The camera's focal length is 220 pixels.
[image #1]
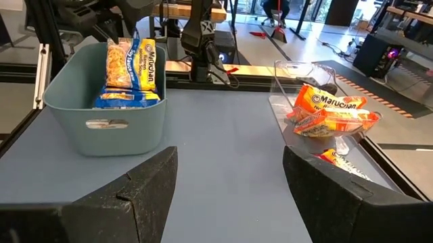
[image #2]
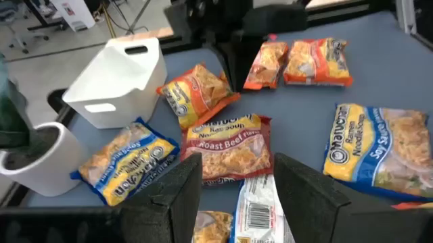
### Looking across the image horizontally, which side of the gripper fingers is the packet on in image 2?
left

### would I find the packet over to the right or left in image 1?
right

